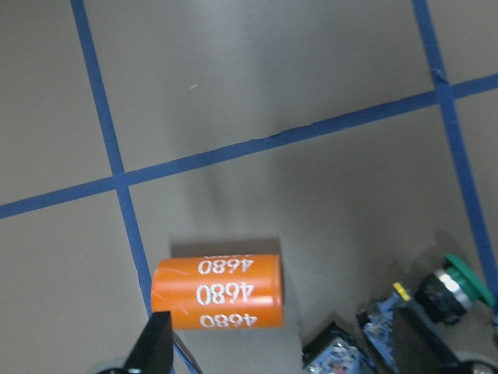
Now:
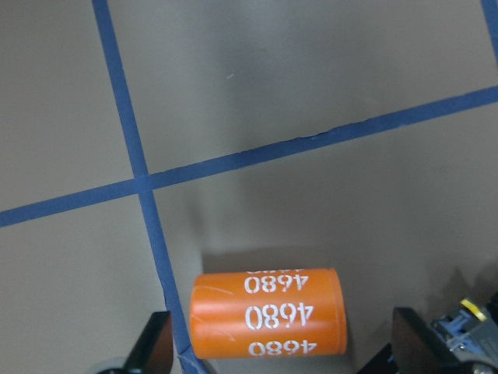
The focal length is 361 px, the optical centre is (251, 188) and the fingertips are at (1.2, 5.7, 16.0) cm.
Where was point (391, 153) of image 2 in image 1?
[335, 153]
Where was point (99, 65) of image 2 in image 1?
[82, 76]
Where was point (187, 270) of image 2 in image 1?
[157, 256]
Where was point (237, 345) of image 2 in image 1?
[190, 318]
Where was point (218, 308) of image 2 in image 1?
[175, 286]
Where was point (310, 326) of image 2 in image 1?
[250, 302]
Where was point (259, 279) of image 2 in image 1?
[212, 262]
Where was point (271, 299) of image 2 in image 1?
[219, 279]
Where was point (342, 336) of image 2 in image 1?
[279, 311]
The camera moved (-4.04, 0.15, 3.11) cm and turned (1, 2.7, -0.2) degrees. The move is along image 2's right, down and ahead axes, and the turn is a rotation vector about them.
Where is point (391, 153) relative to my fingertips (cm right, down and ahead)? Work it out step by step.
Match in image 1: (335, 153)
Lens distortion: small
Without the rotation = (335, 153) rotated by (-1, -2.7, 0.2) degrees = (317, 160)
Shift in x = 317 − 391 = -74 px
Pixels from centre = 317 − 251 = 66 px
Depth = (focal length × move right − pixels from centre × move ahead) / shift = (361 × (-4.04) − 66 × 3.11) / (-74) = (-1458.44 − 205.26) / (-74) = -1663.7 / (-74) = 22.5 cm
Right of the camera = (x − centre x) × depth / focal length = (391 − 251) × 22.5 / 361 = 8.7 cm
Down from the camera = (y − centre y) × depth / focal length = (153 − 188) × 22.5 / 361 = -2.2 cm
Offset = (right, down, depth) − fingertips = (8.7, -2.2, 22.5) − (1.2, 5.7, 16.0) = (7.5, -7.9, 6.5) cm
Between the fingers? no
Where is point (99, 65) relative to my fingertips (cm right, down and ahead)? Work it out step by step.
Match in image 1: (82, 76)
Lens distortion: small
Without the rotation = (82, 76) rotated by (-1, -2.7, 0.2) degrees = (62, 80)
Shift in x = 62 − 99 = -37 px
Pixels from centre = 62 − 251 = -189 px
Depth = (focal length × move right − pixels from centre × move ahead) / shift = (361 × (-4.04) − (-189) × 3.11) / (-37) = (-1458.44 − (-587.79)) / (-37) = -870.65 / (-37) = 23.5 cm
Right of the camera = (x − centre x) × depth / focal length = (99 − 251) × 23.5 / 361 = -9.9 cm
Down from the camera = (y − centre y) × depth / focal length = (65 − 188) × 23.5 / 361 = -8.0 cm
Offset = (right, down, depth) − fingertips = (-9.9, -8.0, 23.5) − (1.2, 5.7, 16.0) = (-11.1, -13.7, 7.5) cm
Between the fingers? no
